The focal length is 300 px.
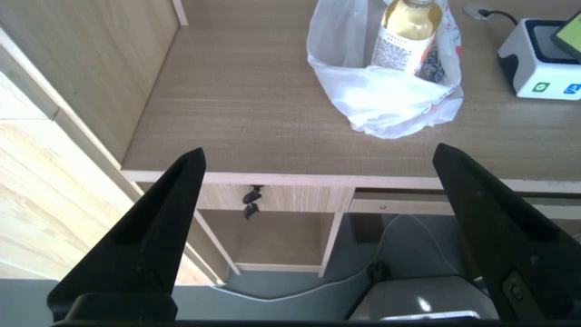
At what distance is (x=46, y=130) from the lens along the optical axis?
31.8cm

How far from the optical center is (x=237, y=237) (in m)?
0.960

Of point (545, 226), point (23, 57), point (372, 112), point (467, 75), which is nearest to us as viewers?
point (545, 226)

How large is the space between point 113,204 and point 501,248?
1.642ft

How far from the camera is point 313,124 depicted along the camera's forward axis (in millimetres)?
444

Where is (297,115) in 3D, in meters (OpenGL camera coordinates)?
(0.013, 0.083, -0.454)

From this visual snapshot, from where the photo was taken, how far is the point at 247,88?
487 mm

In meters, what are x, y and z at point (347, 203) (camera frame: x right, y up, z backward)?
(0.097, -0.053, -0.503)

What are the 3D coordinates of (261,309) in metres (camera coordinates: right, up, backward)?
(-0.085, -0.442, -0.982)

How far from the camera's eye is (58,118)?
0.311 m

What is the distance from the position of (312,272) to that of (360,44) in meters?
0.765

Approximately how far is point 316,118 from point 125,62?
0.903ft

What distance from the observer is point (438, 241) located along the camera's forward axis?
1.085 m

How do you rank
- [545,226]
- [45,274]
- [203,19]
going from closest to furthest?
1. [545,226]
2. [203,19]
3. [45,274]

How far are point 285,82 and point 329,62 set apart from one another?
0.249ft

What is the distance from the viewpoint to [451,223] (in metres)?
1.120

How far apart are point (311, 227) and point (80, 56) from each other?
0.794 metres

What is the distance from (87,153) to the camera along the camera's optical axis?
35.8 centimetres

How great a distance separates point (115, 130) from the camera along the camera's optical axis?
396 millimetres

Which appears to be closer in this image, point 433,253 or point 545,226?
point 545,226

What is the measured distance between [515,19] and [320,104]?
18.58 inches

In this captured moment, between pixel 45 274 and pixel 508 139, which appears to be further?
pixel 45 274

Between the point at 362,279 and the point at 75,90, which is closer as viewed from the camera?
the point at 75,90
